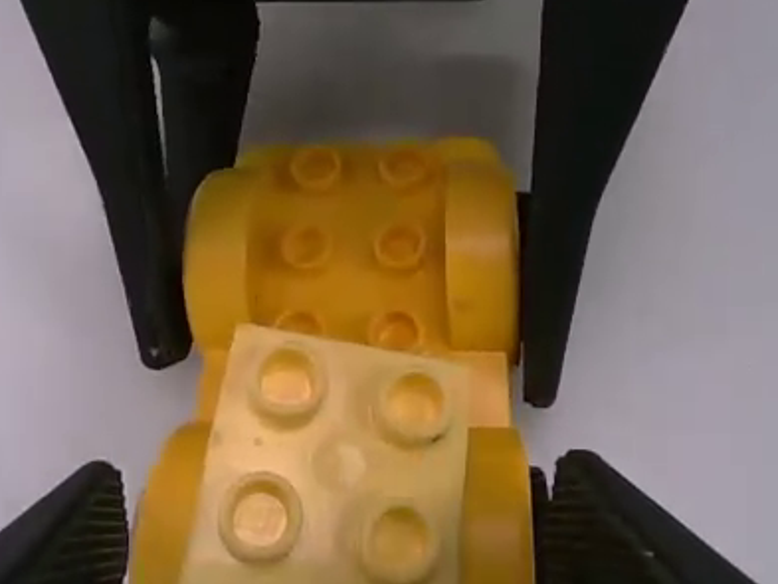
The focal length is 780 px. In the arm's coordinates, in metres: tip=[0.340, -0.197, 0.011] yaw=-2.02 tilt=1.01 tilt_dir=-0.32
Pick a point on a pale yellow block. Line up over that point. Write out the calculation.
Pale yellow block: at (325, 499)
Going straight down, the gripper lands at: (339, 499)
Error right in the picture ≈ 0.000 m
Error up in the picture ≈ -0.001 m
Picture right, in the arm's axes = (cos(yaw), sin(yaw)) = (cos(-2.02), sin(-2.02)) = (-0.434, -0.901)
Picture up, in the arm's axes = (-sin(yaw), cos(yaw)) = (0.901, -0.434)
Move = error right × picture right + error up × picture up = 0.000 × (-0.434, -0.901) + (-0.001) × (0.901, -0.434) = (-0.001, 0.000) m
Target = tip + move = (0.340, -0.197) + (-0.001, 0.000) = (0.339, -0.197) m
Length of the move = √((-0.001)² + 0.000²) = 0.001 m
Lined up to begin with (within 0.02 m)? 0.001 < 0.02, so yes
